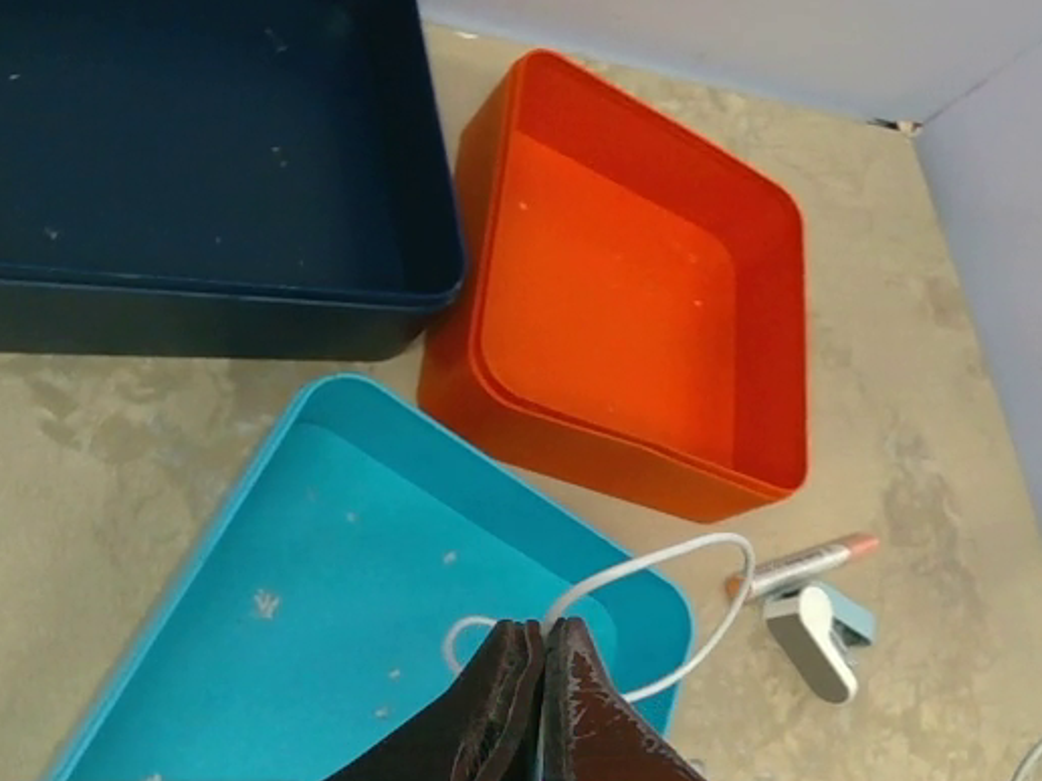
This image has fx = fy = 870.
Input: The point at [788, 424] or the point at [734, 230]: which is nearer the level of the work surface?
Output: The point at [734, 230]
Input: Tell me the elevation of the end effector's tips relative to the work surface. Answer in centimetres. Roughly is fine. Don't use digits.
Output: Twenty-one centimetres
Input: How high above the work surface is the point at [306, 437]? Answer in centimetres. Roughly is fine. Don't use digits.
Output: Zero centimetres
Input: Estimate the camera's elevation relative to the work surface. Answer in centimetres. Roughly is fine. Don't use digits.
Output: Thirty-three centimetres
